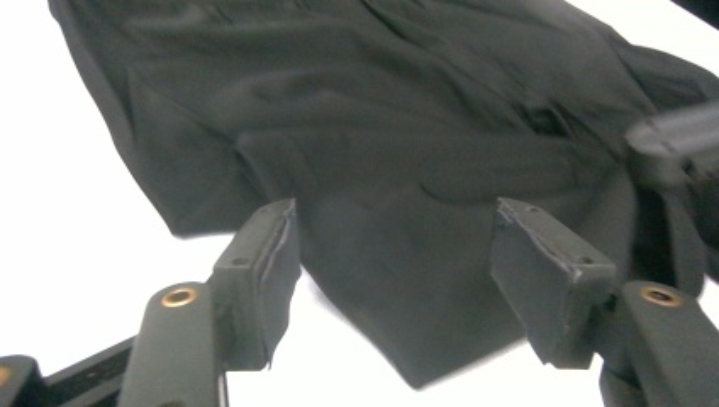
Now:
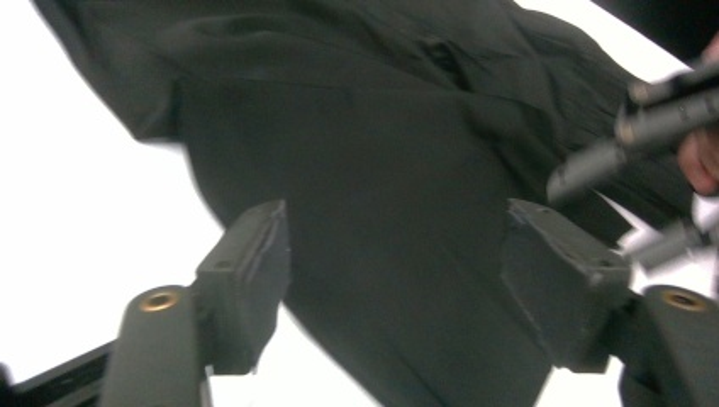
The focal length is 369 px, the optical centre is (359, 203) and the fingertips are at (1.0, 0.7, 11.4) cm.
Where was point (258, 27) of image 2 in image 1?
[325, 87]
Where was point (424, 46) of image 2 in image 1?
[520, 107]
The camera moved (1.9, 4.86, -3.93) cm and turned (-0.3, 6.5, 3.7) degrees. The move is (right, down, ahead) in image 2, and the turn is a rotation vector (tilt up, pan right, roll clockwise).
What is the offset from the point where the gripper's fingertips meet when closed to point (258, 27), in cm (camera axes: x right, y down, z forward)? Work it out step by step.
In image 1: (325, 87)
Lens distortion: small
Without the rotation = (325, 87) rotated by (0.3, -6.5, -3.7) degrees = (274, 87)
Disparity in y = 87 - 27 = 60 px
Pixels from centre = 87 - 203 = -116 px
Depth = (focal length * move down - pixels from centre * move ahead) / disparity = (369 * 4.86 - (-116) * (-3.93)) / 60 = (1793.34 - 455.88) / 60 = 1337.46 / 60 = 22.3 cm
Right of the camera = (x - centre x) * depth / focal length = (258 - 359) * 22.3 / 369 = -6.1 cm
Down from the camera = (y - centre y) * depth / focal length = (27 - 203) * 22.3 / 369 = -10.6 cm
Offset = (right, down, depth) - fingertips = (-6.1, -10.6, 22.3) - (1.0, 0.7, 11.4) = (-7.1, -11.3, 10.9) cm
Between the fingers? no
